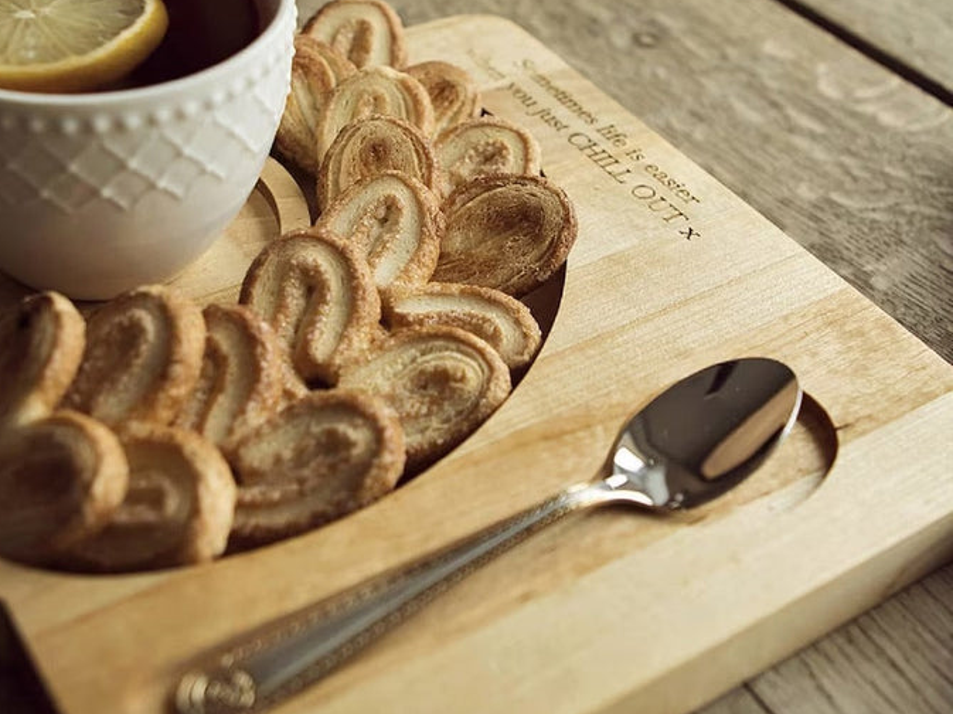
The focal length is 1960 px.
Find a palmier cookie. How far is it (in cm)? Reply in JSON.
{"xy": [23, 441], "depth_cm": 36.5}
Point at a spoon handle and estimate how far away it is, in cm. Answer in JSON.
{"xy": [353, 618], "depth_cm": 35.1}
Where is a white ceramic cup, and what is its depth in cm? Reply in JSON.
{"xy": [88, 145], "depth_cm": 37.8}
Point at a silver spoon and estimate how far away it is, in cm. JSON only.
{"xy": [642, 473], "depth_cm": 38.5}
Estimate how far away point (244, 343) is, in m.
0.388
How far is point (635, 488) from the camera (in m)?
0.382
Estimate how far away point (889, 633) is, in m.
0.389
